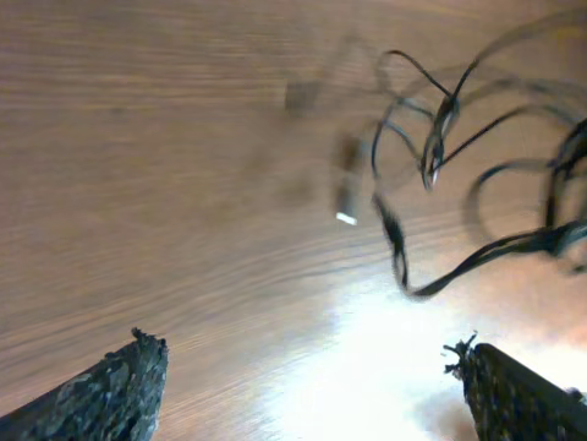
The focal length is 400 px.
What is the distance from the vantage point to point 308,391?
37.0 cm

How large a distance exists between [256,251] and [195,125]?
0.375ft

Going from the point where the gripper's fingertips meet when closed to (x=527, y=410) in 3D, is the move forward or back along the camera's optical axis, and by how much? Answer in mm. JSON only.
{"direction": "back", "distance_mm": 24}

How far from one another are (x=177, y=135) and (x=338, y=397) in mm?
283

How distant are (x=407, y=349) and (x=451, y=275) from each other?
0.109 metres

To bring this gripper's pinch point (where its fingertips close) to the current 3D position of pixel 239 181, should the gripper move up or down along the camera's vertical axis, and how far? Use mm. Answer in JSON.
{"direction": "up", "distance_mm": 66}

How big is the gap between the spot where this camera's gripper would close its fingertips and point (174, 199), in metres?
0.244

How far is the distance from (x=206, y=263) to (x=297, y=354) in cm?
12.2

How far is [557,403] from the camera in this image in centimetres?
6.4

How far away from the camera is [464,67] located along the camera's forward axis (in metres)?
0.490

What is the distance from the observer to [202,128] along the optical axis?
0.324 metres

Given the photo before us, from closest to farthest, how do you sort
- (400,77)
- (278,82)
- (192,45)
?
(192,45)
(278,82)
(400,77)

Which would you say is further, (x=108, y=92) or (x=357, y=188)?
(x=357, y=188)

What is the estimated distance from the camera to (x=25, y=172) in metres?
0.267

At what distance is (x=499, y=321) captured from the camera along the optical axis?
1.716 ft

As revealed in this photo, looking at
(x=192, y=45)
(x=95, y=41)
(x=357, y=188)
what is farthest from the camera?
(x=357, y=188)

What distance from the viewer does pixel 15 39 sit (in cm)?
26.5

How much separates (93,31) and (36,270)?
16.8cm

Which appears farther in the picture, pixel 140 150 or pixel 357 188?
pixel 357 188

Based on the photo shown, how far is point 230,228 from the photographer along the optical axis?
1.098ft

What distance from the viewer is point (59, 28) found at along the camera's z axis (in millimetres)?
277

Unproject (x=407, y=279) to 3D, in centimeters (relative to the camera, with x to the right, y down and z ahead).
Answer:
(12.8, 6.6, 43.5)

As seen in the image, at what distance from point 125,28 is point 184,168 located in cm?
10.7

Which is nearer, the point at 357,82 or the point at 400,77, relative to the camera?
the point at 357,82

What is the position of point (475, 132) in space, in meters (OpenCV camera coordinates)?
(0.236, -0.114, 0.498)

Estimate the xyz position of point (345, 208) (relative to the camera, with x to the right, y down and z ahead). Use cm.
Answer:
(5.2, -1.2, 39.3)

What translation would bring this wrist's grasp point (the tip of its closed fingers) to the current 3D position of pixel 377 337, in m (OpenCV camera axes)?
(0.082, 0.089, 0.317)
